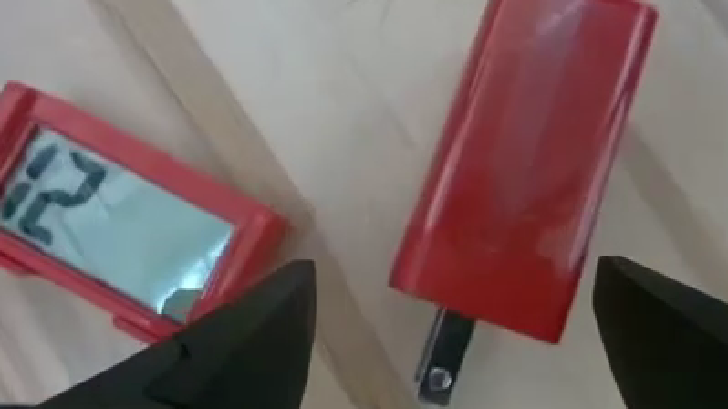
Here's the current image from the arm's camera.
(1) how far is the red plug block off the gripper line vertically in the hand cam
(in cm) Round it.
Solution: up 3
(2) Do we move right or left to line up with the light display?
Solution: left
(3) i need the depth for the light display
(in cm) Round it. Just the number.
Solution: 12
